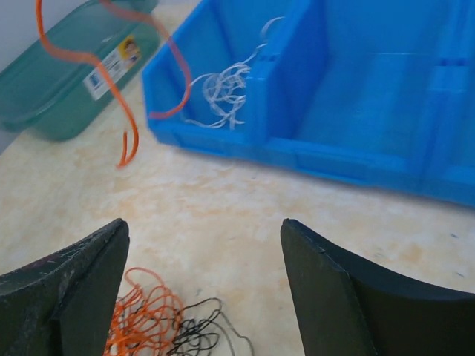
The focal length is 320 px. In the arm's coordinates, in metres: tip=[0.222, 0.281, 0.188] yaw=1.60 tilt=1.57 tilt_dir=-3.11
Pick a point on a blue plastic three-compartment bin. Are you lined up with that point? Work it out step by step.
Blue plastic three-compartment bin: at (388, 88)
Spot straight below the gripper: (275, 329)
Gap right in the image ≈ 0.174 m
Gap up in the image ≈ 0.255 m
Image right, in the arm's axes = (cos(yaw), sin(yaw)) = (cos(1.60), sin(1.60)) = (-0.029, 1.000)
Image up, in the arm's axes = (-sin(yaw), cos(yaw)) = (-1.000, -0.029)
Move = gap right × image right + gap up × image up = 0.174 × (-0.029, 1.000) + 0.255 × (-1.000, -0.029) = (-0.260, 0.167) m
Goal = tip + move = (0.222, 0.281) + (-0.260, 0.167) = (-0.038, 0.448) m
Length of the move = √((-0.260)² + 0.167²) = 0.309 m
Lined up (within 0.02 m)? 0.309 ≥ 0.02, so no
